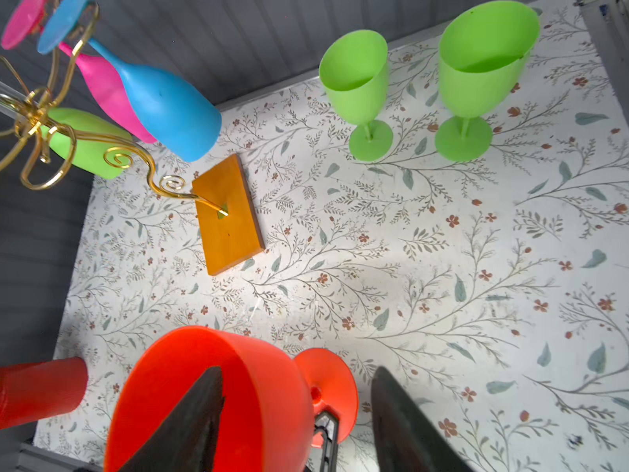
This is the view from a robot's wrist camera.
* **point 519,451 depth:** 31.8 centimetres
* **point 444,102 depth:** 32.7 centimetres
* **Euclidean distance point 303,67 to point 519,451:** 66.8 centimetres
* **point 303,67 camera depth:** 56.2 centimetres
* **point 444,102 → point 340,153 length:** 19.3 centimetres
